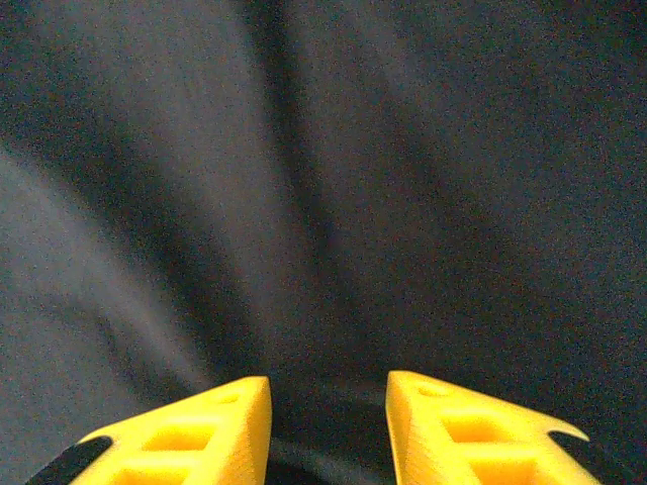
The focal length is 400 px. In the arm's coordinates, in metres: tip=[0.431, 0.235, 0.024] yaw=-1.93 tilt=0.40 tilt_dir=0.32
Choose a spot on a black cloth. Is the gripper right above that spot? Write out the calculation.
Black cloth: at (315, 196)
Going straight down, the gripper lands at: (335, 379)
Offset right in the picture: about -0.004 m
Offset up in the picture: about 0.047 m
Picture right, in the arm's axes = (cos(yaw), sin(yaw)) = (cos(-1.93), sin(-1.93)) = (-0.352, -0.936)
Picture up, in the arm's axes = (-sin(yaw), cos(yaw)) = (0.936, -0.352)
Move = offset right * picture right + offset up * picture up = -0.004 * (-0.352, -0.936) + 0.047 * (0.936, -0.352) = (0.045, -0.013) m
New position = tip + move = (0.431, 0.235) + (0.045, -0.013) = (0.476, 0.222) m
Length of the move = sqrt(0.045^2 + (-0.013)^2) = 0.047 m
Lined up (within 0.02 m)? 0.047 >= 0.02, so no
